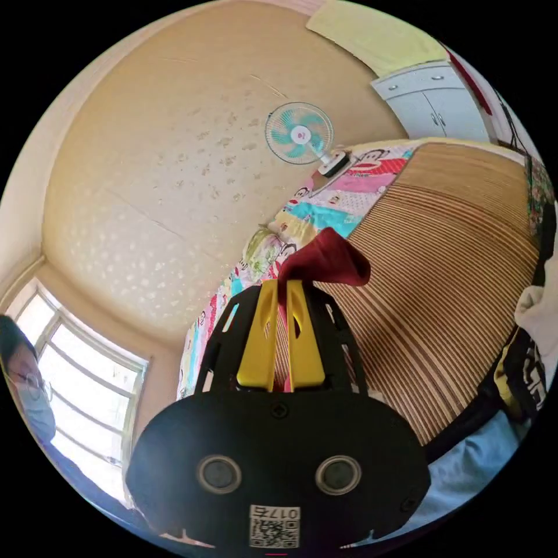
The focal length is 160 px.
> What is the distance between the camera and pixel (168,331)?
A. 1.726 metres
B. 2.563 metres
A
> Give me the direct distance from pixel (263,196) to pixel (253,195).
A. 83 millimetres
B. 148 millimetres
A
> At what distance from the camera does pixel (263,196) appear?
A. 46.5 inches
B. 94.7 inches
A
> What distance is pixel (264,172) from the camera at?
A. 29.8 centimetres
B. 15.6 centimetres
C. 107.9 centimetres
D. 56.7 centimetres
C
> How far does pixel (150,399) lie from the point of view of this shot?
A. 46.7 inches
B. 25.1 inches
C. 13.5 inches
A
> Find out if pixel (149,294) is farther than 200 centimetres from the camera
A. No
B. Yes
A
